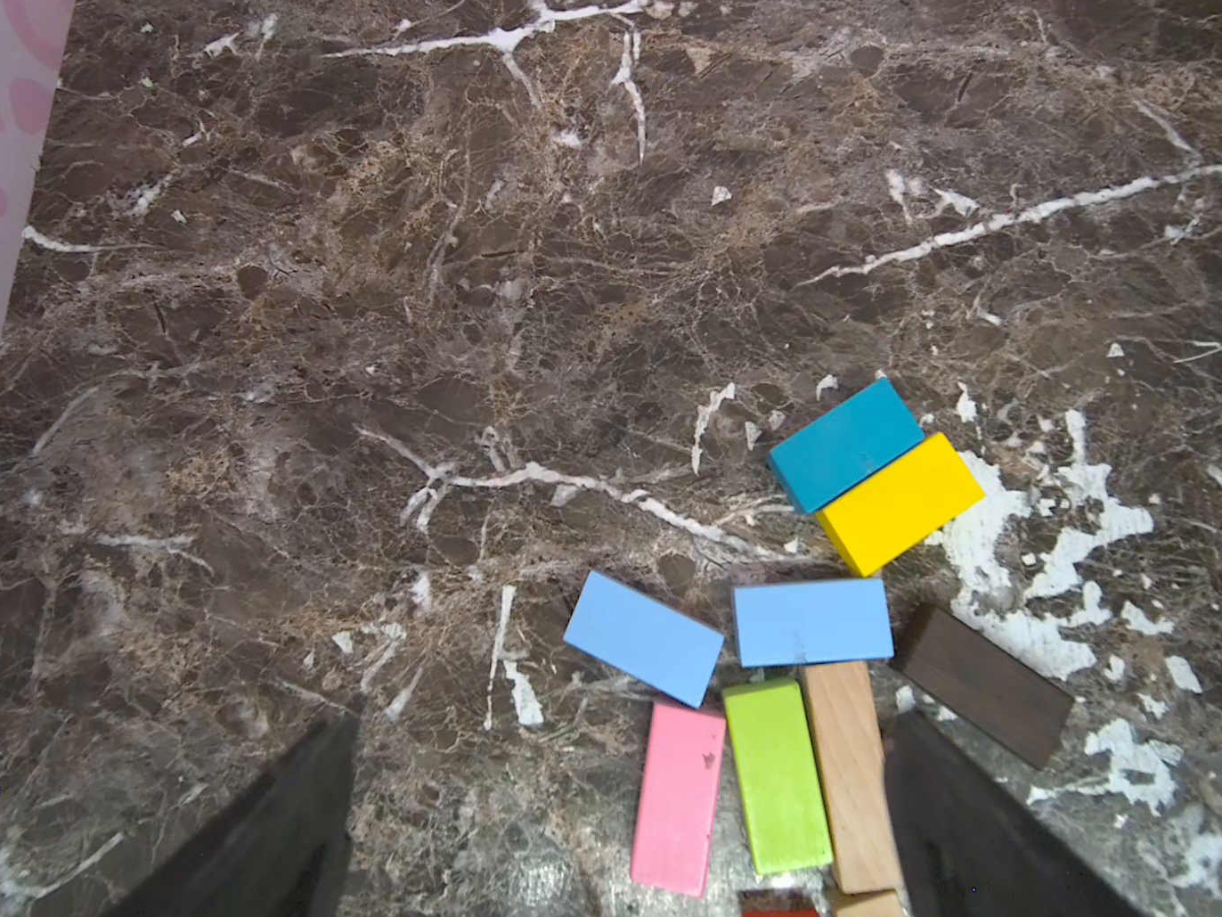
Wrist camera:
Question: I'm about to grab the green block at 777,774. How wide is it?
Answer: ~30 millimeters

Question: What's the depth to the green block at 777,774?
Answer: ~230 millimeters

